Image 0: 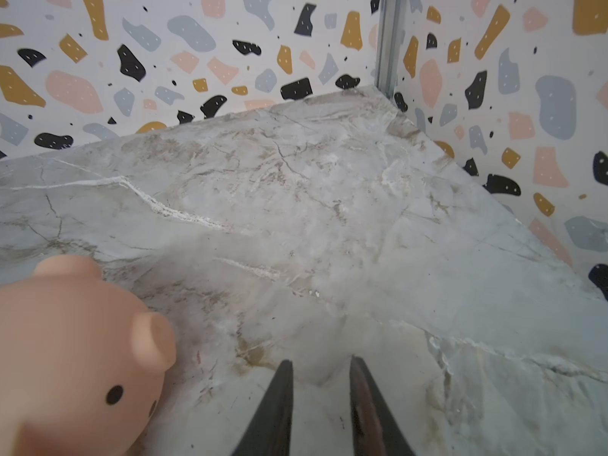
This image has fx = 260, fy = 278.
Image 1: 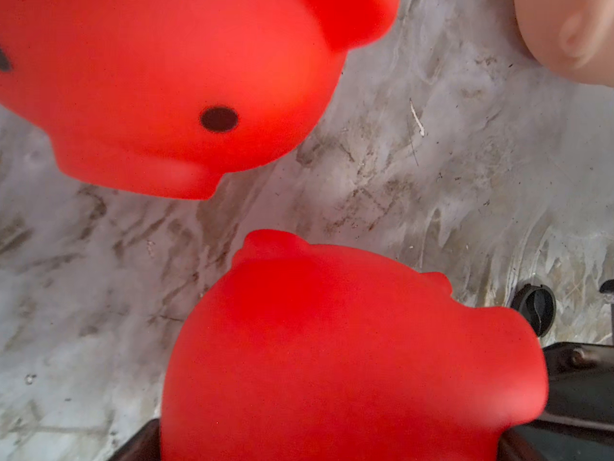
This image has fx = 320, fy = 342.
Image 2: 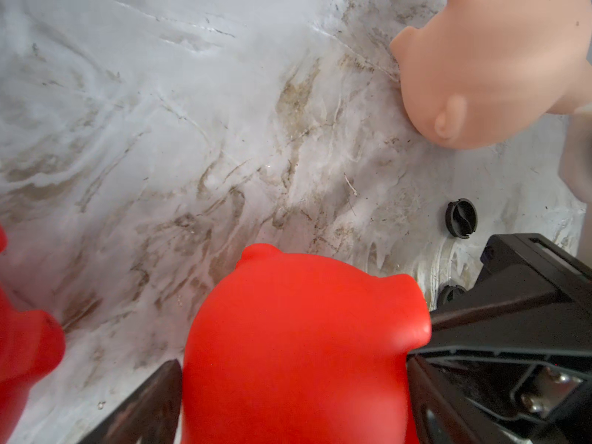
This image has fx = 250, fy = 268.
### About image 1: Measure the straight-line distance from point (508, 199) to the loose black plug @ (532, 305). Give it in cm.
6.8 centimetres

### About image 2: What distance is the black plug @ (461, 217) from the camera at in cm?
23.4 centimetres

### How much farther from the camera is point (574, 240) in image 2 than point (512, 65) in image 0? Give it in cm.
4.8 centimetres

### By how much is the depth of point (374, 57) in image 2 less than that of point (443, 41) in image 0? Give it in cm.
12.7 centimetres

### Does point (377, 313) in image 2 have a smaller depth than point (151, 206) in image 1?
Yes

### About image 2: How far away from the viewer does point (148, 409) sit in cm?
7.2 centimetres

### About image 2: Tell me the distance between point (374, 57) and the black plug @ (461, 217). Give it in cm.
15.6 centimetres

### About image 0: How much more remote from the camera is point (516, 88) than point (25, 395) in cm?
15.7 centimetres

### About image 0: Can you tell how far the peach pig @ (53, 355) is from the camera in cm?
11.4 centimetres

